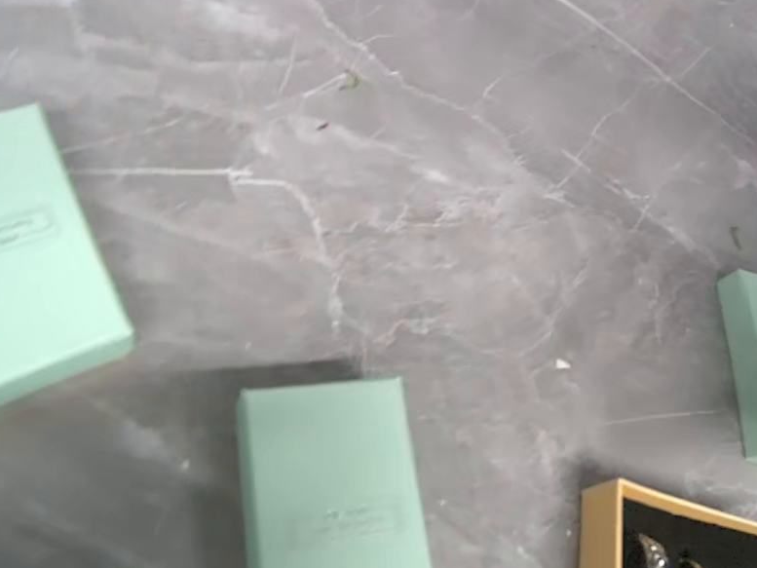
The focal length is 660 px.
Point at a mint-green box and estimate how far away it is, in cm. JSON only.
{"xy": [336, 544], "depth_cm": 18.3}
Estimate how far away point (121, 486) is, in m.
0.197
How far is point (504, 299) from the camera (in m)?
0.269
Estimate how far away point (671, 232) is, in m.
0.318
